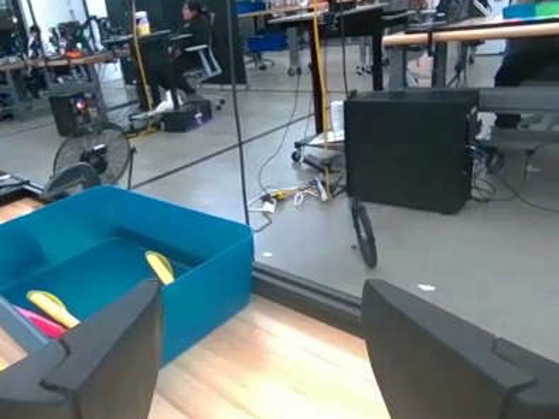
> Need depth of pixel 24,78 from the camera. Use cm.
approx. 548.5 cm
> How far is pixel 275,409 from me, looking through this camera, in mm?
approx. 296 mm
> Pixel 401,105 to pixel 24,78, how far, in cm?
approx. 508.9 cm
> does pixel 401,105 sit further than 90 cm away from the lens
yes
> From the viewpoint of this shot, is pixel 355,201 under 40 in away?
no
